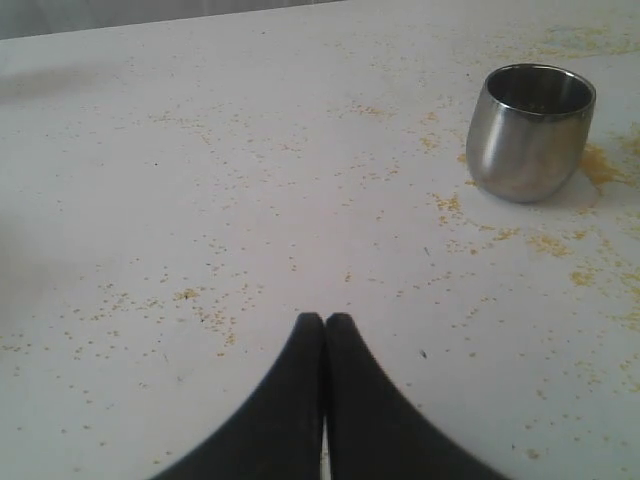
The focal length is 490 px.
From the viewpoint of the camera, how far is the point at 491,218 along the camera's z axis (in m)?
0.341

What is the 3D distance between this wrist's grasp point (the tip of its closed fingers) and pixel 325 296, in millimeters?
178

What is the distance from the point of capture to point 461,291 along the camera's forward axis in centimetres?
29.4

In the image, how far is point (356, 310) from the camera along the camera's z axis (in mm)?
288

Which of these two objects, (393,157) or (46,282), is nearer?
(46,282)

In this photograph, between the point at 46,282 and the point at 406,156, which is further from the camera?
the point at 406,156

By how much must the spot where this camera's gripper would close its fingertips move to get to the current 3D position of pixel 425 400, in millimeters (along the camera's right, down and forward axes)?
(51, 58, 125)

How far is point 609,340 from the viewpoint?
265 millimetres

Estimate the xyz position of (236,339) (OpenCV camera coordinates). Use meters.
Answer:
(-0.046, 0.068, 0.278)

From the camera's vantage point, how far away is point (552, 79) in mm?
335

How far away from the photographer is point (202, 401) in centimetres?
25.1

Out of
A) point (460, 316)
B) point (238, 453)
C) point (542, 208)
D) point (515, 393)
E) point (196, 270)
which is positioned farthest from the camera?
point (542, 208)

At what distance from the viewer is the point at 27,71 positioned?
568mm

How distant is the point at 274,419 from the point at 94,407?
220 mm

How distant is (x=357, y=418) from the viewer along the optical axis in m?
0.074

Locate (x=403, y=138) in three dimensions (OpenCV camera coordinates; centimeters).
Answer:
(7.3, -6.8, 42.0)

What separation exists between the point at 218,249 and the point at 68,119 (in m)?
0.255

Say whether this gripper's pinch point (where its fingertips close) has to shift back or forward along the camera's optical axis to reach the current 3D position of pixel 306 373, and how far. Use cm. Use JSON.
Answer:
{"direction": "back", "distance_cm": 3.2}

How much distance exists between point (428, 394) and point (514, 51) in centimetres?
41.0

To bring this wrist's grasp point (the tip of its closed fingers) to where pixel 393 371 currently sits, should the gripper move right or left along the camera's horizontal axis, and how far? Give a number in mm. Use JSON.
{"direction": "right", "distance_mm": 37}

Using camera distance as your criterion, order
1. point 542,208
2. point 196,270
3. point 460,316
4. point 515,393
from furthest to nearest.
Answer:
point 542,208
point 196,270
point 460,316
point 515,393

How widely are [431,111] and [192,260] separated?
0.254 m

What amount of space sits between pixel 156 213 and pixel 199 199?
33 millimetres

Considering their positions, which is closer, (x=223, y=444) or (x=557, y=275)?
(x=223, y=444)

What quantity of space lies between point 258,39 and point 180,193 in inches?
11.33

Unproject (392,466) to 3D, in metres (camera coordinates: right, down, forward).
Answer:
(0.009, 0.030, 0.061)

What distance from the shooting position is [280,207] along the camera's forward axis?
1.189 ft
